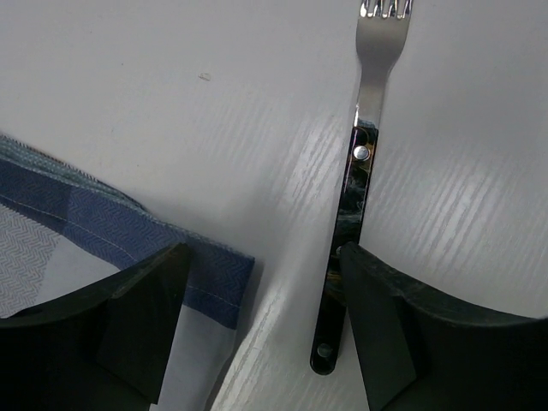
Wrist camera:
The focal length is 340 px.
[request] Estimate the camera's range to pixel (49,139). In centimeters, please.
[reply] 19.1
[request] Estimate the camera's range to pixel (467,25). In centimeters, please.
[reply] 15.4
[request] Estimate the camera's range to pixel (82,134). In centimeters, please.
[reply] 18.8
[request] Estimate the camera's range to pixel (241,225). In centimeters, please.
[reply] 16.8
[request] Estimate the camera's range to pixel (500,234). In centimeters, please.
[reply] 14.7
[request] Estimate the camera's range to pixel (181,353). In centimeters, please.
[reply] 16.7
